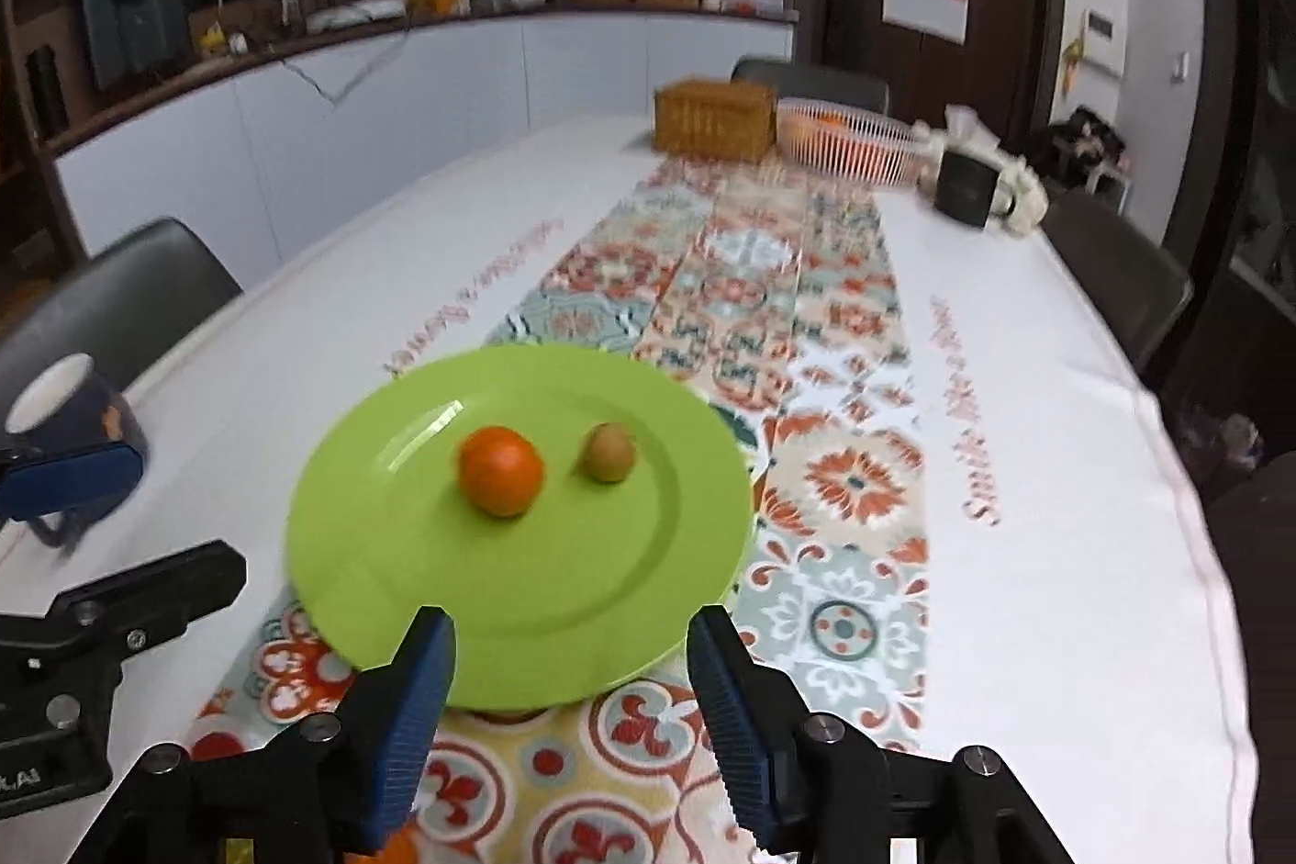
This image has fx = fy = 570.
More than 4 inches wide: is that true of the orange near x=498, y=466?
Nope.
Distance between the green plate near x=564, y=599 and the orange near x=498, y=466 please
2.5 inches.
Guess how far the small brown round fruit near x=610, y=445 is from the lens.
10.4 inches.
